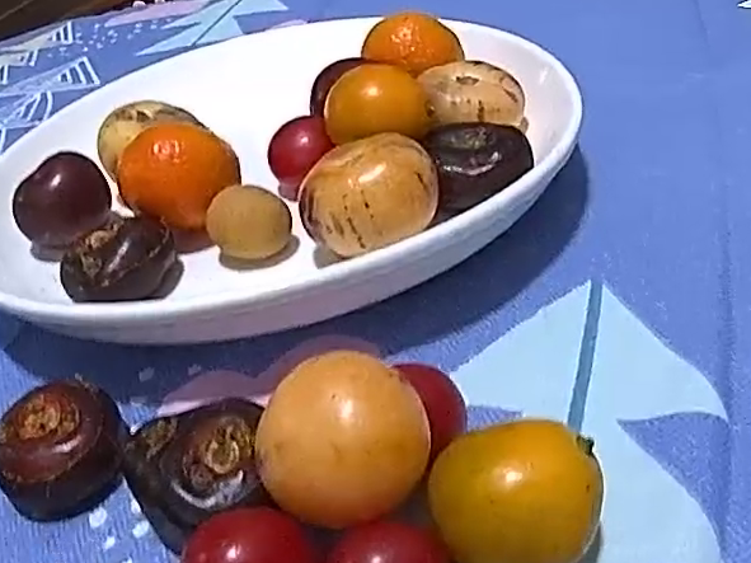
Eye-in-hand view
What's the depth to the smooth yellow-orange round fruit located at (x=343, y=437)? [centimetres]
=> 15.8
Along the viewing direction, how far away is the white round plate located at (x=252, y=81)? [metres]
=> 0.386
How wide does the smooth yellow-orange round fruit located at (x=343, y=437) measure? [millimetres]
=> 36
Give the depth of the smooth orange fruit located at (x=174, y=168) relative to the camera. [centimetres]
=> 26.5
